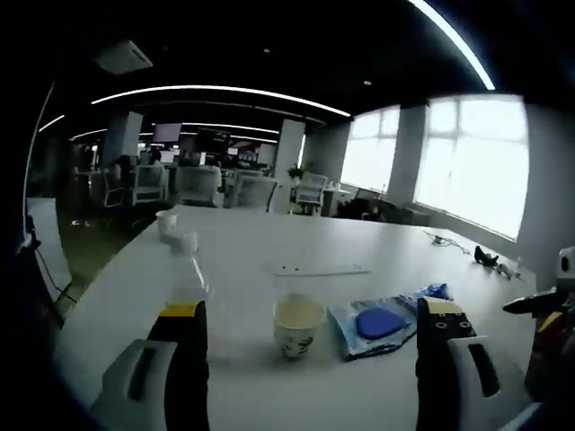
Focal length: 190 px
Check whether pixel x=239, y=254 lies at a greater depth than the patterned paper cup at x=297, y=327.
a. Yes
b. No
a
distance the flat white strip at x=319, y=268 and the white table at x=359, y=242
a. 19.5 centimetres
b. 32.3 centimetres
b
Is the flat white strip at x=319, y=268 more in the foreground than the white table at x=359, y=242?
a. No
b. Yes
b
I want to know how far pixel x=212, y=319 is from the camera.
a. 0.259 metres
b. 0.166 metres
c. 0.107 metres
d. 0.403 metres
a
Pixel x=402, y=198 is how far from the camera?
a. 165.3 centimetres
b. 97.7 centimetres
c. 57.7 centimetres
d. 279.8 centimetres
d
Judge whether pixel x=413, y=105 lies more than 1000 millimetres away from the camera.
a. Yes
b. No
a
